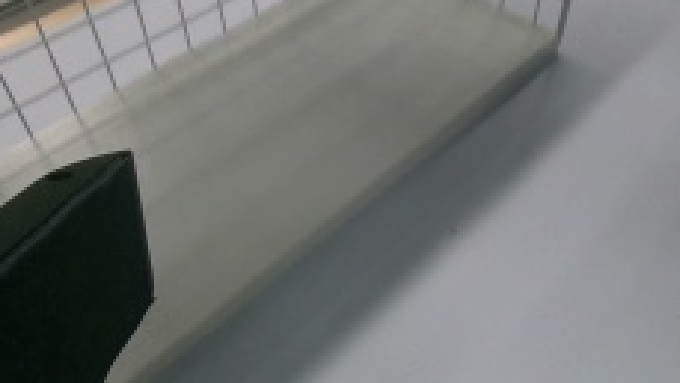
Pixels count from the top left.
Find out if the spot at (286, 339) is farther than 20 centimeters from the camera
True or false? True.
What's the camera depth reading for the spot at (176, 102)? A rough figure will do. Around 35 centimeters.
Please verify whether the lens is less than 12 centimeters from the spot at (90, 363). True or false? True.
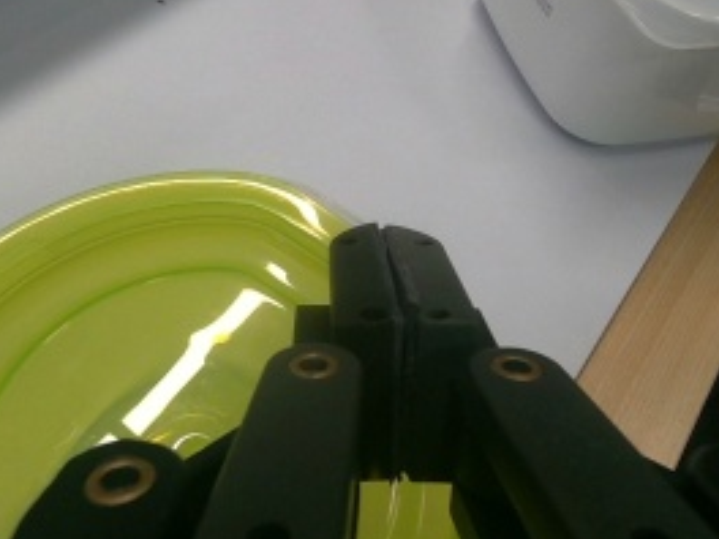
Find out if the spot at (654, 439) is farther than 8.6 centimeters from the camera
True or false? True.
What's the camera depth reading for the spot at (409, 289)? A rough figure will do. Around 10 centimeters.
Please verify whether the lens is less than 3.6 centimeters from the spot at (502, 382). True or false? False.
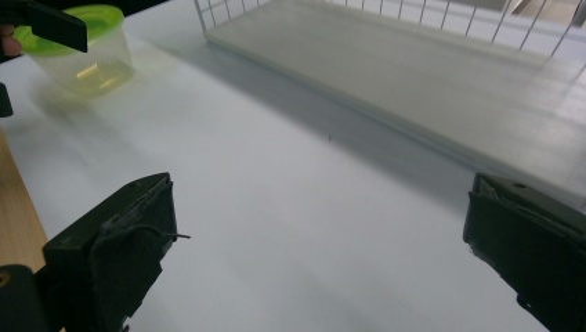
Find out if the spot at (178, 29) is farther than 80 centimeters from the camera
True or false? False.
What's the camera depth reading for the spot at (170, 119)? A rough figure will do. Around 28 centimeters.
Please verify whether the lens is less than 11 centimeters from the spot at (97, 191). True or false? False.
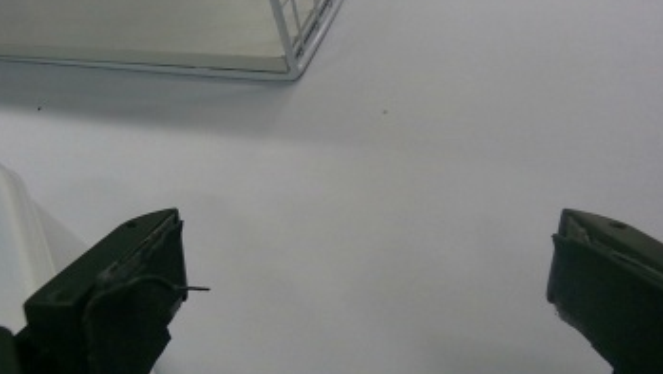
Find out if the spot at (333, 122) is farther than 25 centimeters from the camera
True or false? False.
What's the camera depth reading for the spot at (504, 31)? A rough figure will do. Around 22 centimeters.
Please verify whether the lens is less than 30 centimeters from the spot at (342, 354). True or false? True.
